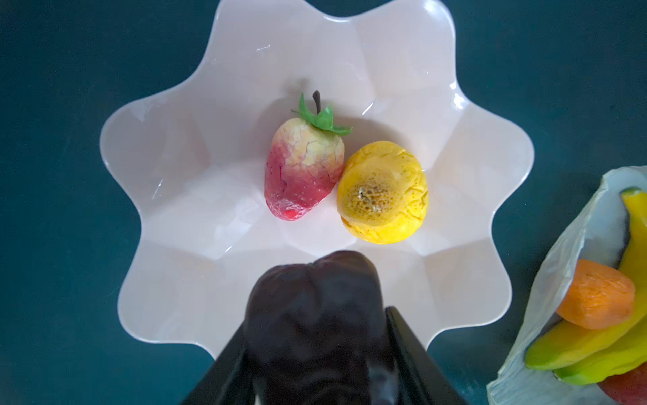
- Find the distance between pixel column 167, row 341 and the camera.
- Approximately 13.5 centimetres.
- More than 10 centimetres between the camera and pixel column 270, row 295? Yes or no?
- No.
- the depth at pixel column 286, row 69?
- Approximately 14.9 centimetres.
- i need the depth for pixel column 267, row 82
- Approximately 15.0 centimetres.
- Less than 10 centimetres from the camera: is that where pixel column 522, row 56 is? Yes or no?
- No.
- Is the gap between the camera and pixel column 289, row 228 smaller than 30 centimetres? Yes or no?
- Yes.
